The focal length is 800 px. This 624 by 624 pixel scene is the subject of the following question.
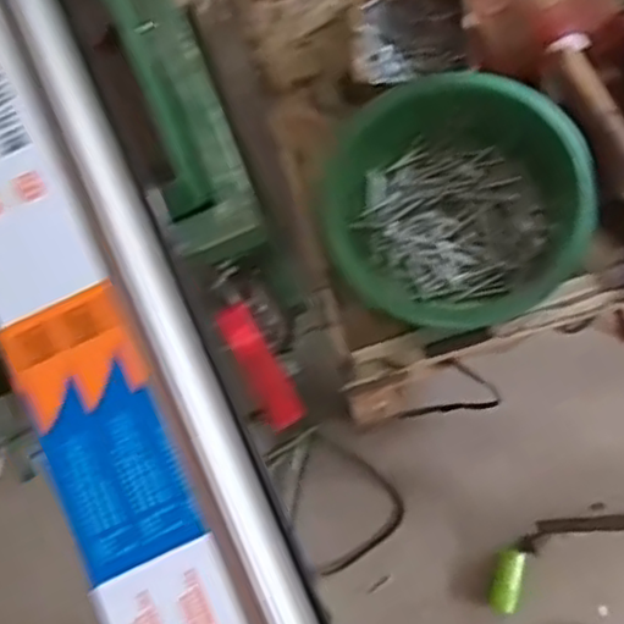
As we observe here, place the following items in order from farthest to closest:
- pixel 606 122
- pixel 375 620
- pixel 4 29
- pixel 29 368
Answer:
pixel 375 620, pixel 606 122, pixel 4 29, pixel 29 368

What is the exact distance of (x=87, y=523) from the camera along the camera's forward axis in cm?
43.2

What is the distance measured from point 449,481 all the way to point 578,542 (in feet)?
0.711

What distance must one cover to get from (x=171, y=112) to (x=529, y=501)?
0.877 m

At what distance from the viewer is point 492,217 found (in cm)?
71.2

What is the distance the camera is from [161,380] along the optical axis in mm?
463

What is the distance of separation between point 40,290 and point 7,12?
182mm

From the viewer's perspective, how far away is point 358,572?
4.057ft

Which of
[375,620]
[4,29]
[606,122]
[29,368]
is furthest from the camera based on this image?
[375,620]

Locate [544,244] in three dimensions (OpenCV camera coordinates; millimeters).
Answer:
(209, -60, 717)

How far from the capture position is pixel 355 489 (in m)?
1.270

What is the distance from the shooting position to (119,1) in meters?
0.671

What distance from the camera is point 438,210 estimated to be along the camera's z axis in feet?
2.459

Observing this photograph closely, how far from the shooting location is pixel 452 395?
3.731 ft

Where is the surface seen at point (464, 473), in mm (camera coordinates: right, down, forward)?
(242, 256, 1270)

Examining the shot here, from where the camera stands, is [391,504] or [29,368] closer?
[29,368]

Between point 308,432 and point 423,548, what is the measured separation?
25.5cm

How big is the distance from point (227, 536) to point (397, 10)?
0.553 meters

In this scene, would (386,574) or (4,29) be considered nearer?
(4,29)

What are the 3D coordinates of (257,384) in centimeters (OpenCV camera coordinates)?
(-4.9, 6.4, 72.1)

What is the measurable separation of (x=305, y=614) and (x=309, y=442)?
82.2cm

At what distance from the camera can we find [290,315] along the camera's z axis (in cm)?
103.4

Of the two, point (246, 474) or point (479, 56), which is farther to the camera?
point (479, 56)
